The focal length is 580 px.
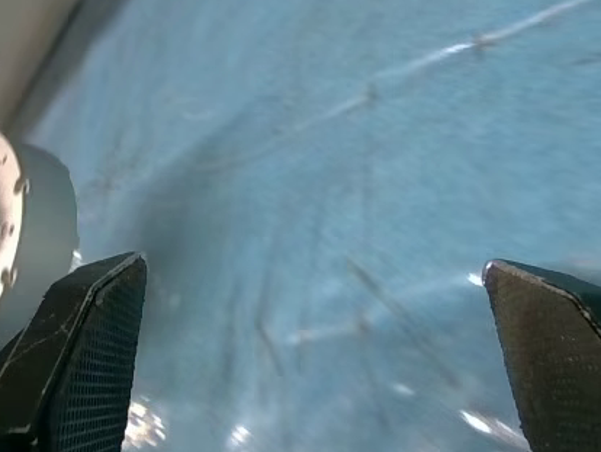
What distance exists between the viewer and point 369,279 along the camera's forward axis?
0.466 feet

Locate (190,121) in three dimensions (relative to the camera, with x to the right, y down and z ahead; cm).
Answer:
(-5.1, -4.9, 26.7)

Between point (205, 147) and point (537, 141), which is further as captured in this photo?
point (205, 147)

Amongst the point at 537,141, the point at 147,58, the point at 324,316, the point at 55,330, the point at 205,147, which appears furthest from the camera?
the point at 147,58

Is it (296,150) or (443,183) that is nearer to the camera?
(443,183)

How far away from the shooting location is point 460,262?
123 millimetres

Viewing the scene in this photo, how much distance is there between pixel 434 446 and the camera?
11.4 cm

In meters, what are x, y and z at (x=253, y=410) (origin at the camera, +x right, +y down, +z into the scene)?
(-0.013, 0.052, 0.162)

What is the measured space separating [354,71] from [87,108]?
1.142 ft

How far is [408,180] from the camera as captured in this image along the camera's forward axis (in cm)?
14.2

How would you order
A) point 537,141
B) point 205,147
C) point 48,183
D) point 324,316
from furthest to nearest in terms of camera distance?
point 205,147 → point 48,183 → point 324,316 → point 537,141

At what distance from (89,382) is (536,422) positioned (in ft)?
0.214

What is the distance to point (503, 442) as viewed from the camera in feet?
0.343

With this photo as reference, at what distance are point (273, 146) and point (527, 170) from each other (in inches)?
3.87

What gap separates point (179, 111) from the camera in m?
0.282

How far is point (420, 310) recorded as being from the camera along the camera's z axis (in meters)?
0.127

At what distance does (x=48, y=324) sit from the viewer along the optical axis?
0.071 metres

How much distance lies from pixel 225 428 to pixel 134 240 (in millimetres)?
135

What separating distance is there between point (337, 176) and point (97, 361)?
0.102 meters

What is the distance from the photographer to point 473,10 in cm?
14.2

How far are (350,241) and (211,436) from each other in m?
0.076

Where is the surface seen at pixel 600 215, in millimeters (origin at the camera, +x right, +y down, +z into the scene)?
(51, -2, 103)
